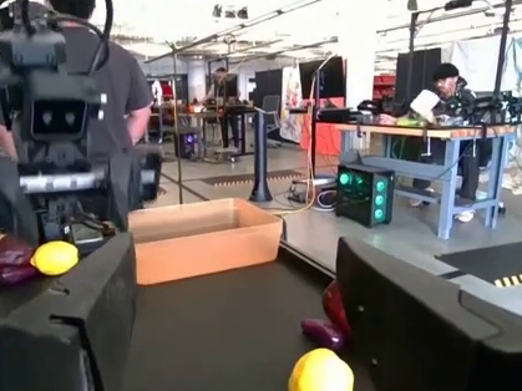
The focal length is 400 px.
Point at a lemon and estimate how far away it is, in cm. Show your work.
Pixel: (322, 377)
Edge pixels: (288, 382), (353, 382)
Apparent size = 353 - 288 = 65 px
True size ≈ 5.3 cm
Depth = focal length × true size / apparent size = 400 × 5.3 / 65 = 32.6 cm
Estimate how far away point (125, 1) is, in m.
4.899
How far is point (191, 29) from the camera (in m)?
5.089
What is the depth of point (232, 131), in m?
5.553
